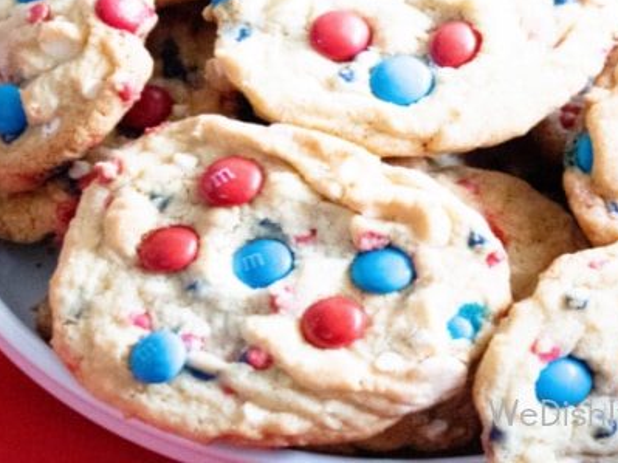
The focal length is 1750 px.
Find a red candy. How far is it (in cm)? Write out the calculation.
Pixel: (333, 322)
Edge pixels: (302, 327), (367, 318)
Span in the image = sqrt((367 - 302)^2 + (327 - 318)^2) = 66 px
Real span: about 1.3 cm
Distance = focal length * real span / span in the image = 1750 * 1.3 / 66 = 34.5 cm
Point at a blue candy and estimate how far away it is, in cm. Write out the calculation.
Pixel: (381, 270)
Edge pixels: (350, 271), (414, 270)
Span in the image = sqrt((414 - 350)^2 + (271 - 270)^2) = 64 px
Real span: about 1.3 cm
Distance = focal length * real span / span in the image = 1750 * 1.3 / 64 = 35.5 cm
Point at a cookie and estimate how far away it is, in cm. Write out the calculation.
Pixel: (270, 285)
Edge pixels: (56, 273), (508, 301)
Span in the image = sqrt((508 - 56)^2 + (301 - 273)^2) = 453 px
Real span: about 9.3 cm
Distance = focal length * real span / span in the image = 1750 * 9.3 / 453 = 35.9 cm
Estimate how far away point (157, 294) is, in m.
0.361
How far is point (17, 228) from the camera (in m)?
0.395
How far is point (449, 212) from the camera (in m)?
0.366
